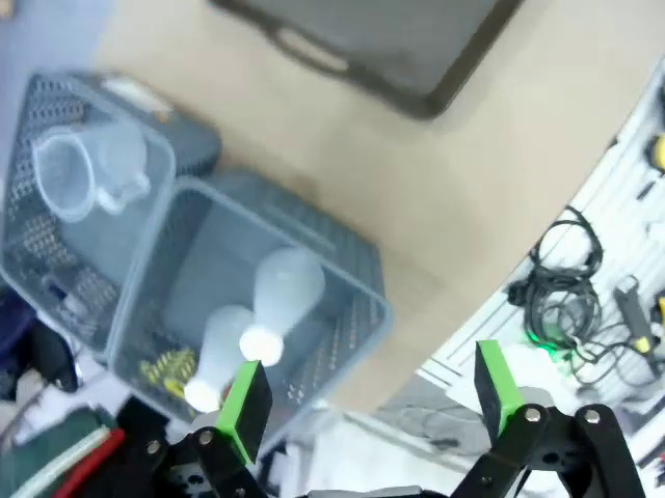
Prompt: Tell me the distance between pixel 454,277 and pixel 32,225.
A. 57 centimetres B. 101 centimetres
Response: A

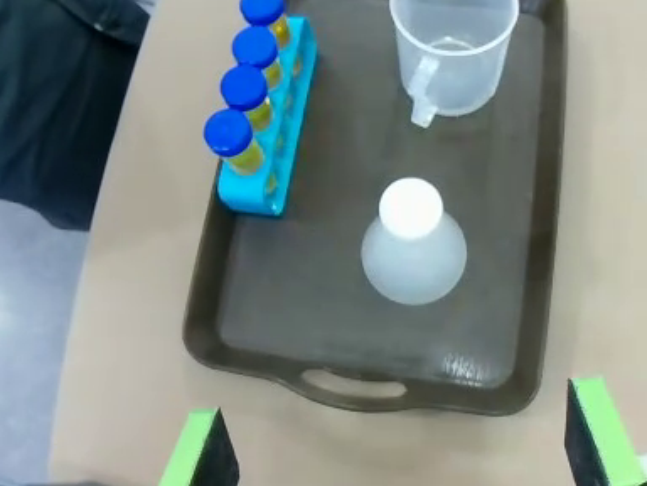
Prompt: Tell me the distance between pixel 145,485 and pixel 533,483.
A. 47 centimetres B. 66 centimetres C. 33 centimetres
Response: C

